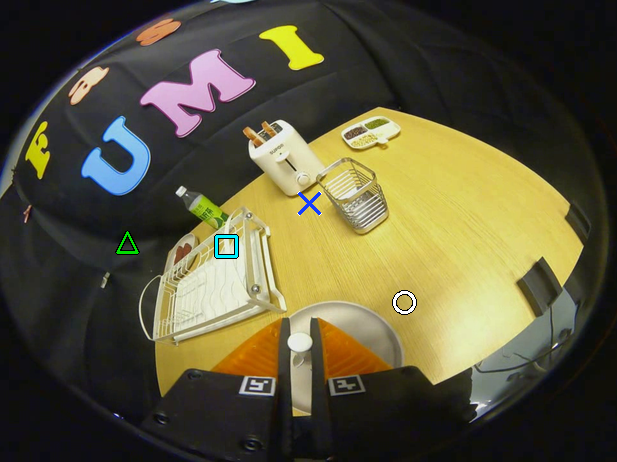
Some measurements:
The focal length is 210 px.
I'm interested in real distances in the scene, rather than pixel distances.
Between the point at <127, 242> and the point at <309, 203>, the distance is 0.970 m.
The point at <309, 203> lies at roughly 0.466 m from the camera.
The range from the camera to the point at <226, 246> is 0.290 m.
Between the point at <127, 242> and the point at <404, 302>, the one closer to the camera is the point at <404, 302>.
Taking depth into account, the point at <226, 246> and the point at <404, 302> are 0.262 m apart.
